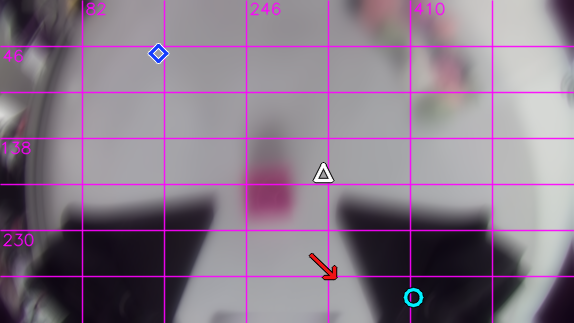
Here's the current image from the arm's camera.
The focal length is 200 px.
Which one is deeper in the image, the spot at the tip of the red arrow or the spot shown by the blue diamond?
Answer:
The spot shown by the blue diamond
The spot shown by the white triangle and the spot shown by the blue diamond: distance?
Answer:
Approx. 21.7 cm
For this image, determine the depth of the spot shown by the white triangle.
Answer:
Approx. 15.7 cm
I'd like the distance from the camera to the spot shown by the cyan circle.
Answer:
Approx. 4.3 cm
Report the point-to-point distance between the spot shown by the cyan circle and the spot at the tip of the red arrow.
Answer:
Approx. 10.7 cm
